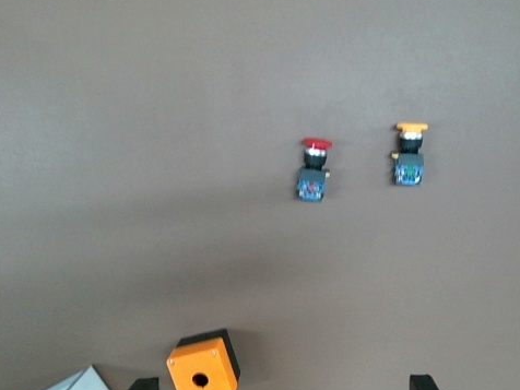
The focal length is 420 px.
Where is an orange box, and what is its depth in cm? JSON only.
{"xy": [202, 364], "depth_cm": 55.5}
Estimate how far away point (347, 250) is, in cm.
58.4
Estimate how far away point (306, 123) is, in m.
0.545
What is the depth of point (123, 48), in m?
0.524
